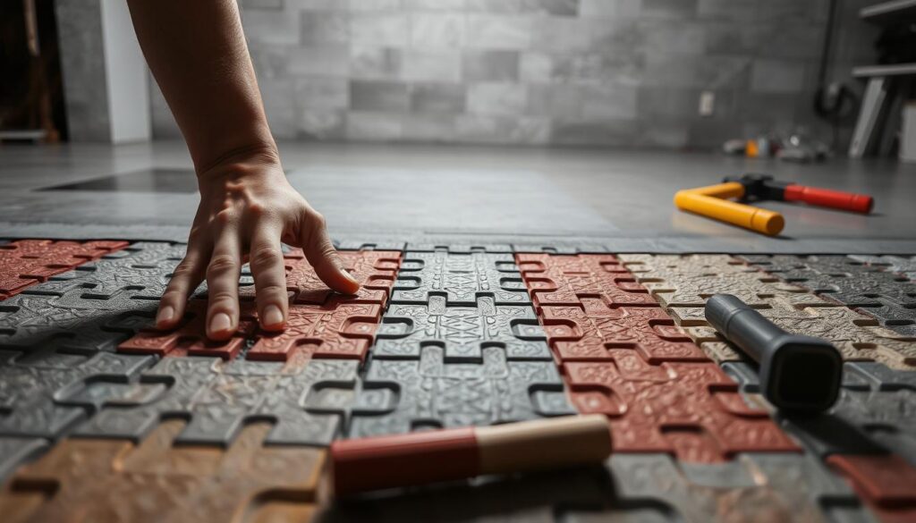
**Question:** Width of the hand tool on floor at 467,452 please.
**Answer:** Just about 1.0 inches.

**Question:** The hand tool on floor at 467,452 vs the black rubber mallet, which is nearer the lens?
**Answer:** I'd say the hand tool on floor.

**Question:** From the image, estimate how long the hand tool on floor at 467,452 really is.
**Answer:** Best guess, 5.9 inches.

**Question:** What distance is the yellow tool handle at 728,208 from the camera at?
**Answer:** The yellow tool handle at 728,208 sits about 42.4 inches away.

